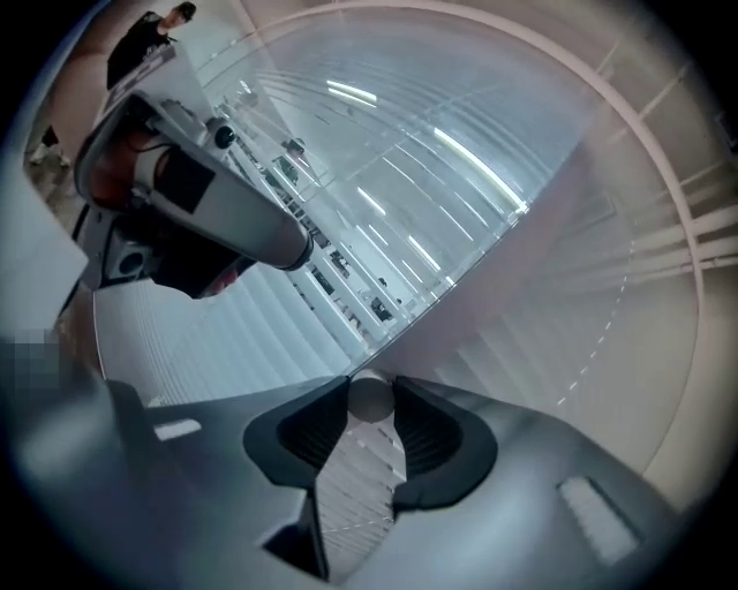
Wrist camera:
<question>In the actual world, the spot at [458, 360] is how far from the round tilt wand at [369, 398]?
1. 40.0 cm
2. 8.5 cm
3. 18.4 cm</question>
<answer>2</answer>
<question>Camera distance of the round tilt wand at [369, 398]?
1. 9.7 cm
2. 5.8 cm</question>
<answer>1</answer>
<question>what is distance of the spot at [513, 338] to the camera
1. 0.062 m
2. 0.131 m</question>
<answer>2</answer>
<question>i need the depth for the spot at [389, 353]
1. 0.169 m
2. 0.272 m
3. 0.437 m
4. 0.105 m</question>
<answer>4</answer>
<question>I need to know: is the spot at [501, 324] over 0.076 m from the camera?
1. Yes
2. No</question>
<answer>1</answer>
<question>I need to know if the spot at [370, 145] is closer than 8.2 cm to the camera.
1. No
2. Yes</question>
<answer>1</answer>
